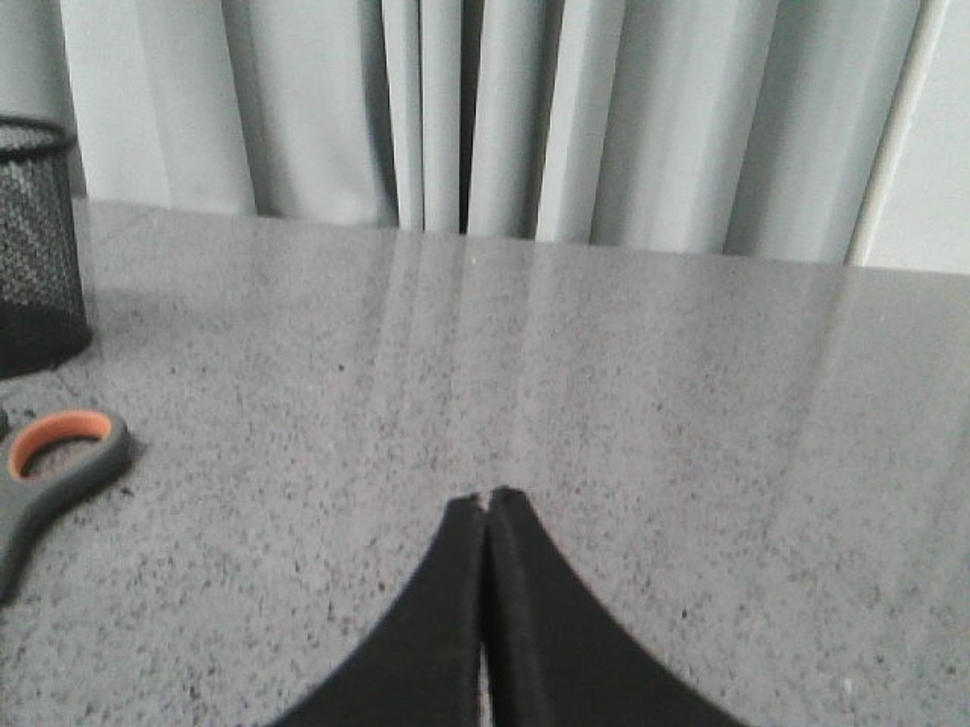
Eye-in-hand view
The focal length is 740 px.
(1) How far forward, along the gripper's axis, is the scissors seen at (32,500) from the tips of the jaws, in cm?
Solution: around 10.8 cm
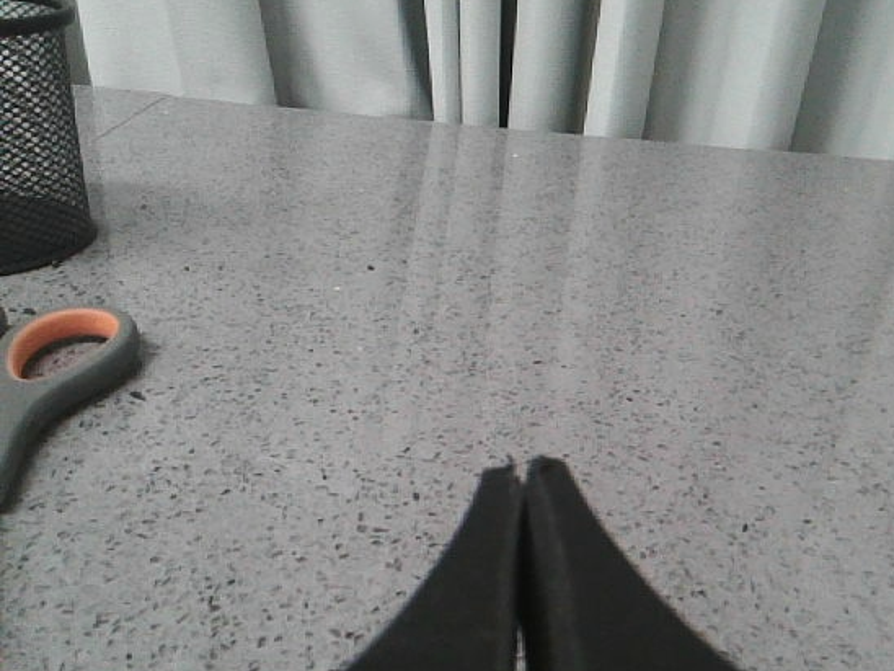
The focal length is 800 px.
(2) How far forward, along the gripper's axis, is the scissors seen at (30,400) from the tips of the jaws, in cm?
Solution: around 11.3 cm
